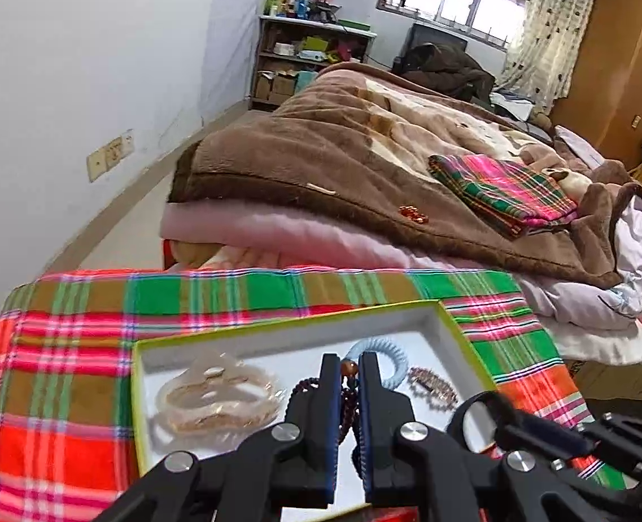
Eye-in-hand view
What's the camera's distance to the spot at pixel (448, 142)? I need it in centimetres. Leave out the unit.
97.2

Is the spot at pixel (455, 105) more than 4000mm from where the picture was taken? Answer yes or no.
No

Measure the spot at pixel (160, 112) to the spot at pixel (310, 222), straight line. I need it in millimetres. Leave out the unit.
1122

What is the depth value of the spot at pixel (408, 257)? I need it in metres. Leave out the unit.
0.495

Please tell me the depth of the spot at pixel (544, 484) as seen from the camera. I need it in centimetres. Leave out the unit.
5.0

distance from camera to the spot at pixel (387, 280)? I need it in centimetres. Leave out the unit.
37.8

